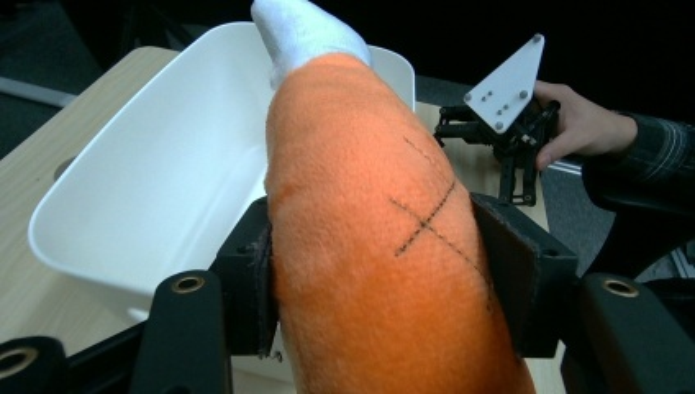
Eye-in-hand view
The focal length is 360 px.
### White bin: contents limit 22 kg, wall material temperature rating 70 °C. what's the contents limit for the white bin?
The white bin's contents limit is 22 kg.

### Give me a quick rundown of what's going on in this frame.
A black two-jaw gripper is holding an orange plush item with a white end and dark stitching. Behind it, a white plastic bin sits on a light wood table. On the right, a person's hand is on a black mechanism with a white triangular plate.

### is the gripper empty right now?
No, it's holding something.

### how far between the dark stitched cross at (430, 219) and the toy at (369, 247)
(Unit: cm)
1.5

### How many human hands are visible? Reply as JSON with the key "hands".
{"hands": 1}

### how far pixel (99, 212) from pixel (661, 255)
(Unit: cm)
66.6

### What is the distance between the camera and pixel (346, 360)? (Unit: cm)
6.5

